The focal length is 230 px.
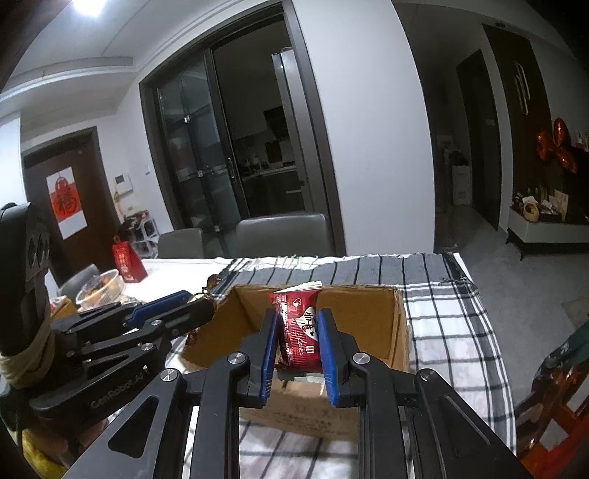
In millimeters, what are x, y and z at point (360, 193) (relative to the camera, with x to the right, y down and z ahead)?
(371, -357, 1276)

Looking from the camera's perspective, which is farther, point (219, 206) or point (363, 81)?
point (219, 206)

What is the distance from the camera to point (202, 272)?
2.466ft

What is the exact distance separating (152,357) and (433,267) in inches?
22.82

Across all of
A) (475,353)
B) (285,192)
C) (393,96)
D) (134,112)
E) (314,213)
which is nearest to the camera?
(475,353)

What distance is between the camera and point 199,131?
149.8 centimetres

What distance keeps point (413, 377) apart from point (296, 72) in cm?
162.6

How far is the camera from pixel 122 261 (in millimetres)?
767

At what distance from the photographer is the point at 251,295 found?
31.8cm

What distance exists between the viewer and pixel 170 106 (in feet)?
4.72

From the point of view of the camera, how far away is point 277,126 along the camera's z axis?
127.34 inches

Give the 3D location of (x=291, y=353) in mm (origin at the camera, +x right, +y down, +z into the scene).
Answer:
(-3, 48, 103)

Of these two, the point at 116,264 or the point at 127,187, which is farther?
the point at 127,187

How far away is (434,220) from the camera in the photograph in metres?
1.19

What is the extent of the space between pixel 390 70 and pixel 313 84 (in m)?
0.45

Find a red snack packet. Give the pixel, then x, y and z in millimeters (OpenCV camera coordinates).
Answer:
(298, 328), at (0, 35, 104)

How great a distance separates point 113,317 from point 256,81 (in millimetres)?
3933

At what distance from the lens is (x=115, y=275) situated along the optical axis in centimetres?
73.5
